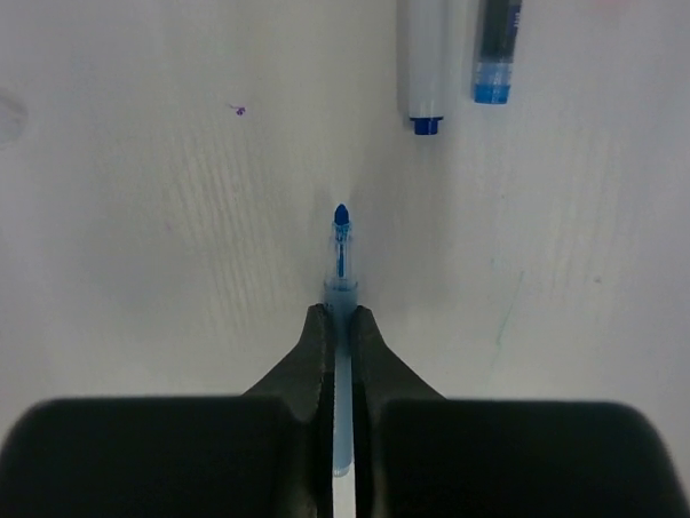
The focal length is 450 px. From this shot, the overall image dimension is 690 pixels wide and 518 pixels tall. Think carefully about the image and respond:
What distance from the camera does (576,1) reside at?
119 millimetres

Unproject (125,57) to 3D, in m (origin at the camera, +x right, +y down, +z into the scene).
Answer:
(-0.064, -0.059, 0.130)

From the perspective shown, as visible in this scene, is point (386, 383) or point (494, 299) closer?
point (386, 383)

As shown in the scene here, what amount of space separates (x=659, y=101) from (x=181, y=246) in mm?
154

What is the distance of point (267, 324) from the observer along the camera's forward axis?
0.161 m

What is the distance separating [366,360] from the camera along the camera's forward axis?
0.318 feet

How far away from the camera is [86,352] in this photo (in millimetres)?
169

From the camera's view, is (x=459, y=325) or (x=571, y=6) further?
(x=459, y=325)

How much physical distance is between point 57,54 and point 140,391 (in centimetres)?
12.0

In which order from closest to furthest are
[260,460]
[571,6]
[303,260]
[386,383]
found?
1. [260,460]
2. [386,383]
3. [571,6]
4. [303,260]

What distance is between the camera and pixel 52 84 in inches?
5.26

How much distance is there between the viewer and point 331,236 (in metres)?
0.147

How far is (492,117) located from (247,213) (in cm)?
8.1

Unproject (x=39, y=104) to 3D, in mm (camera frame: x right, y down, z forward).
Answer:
(-93, -47, 136)

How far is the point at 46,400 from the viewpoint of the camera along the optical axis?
0.584 ft

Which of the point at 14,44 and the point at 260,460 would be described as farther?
the point at 14,44

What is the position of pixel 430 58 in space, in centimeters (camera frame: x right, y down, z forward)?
(2.4, -5.6, 12.5)

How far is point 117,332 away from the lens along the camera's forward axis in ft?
0.540

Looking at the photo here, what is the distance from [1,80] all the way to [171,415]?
0.149 meters

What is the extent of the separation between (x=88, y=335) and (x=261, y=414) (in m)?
0.160

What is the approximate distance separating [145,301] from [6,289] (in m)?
0.051

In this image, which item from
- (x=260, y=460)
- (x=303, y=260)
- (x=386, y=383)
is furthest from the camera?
(x=303, y=260)

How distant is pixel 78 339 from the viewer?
167 mm
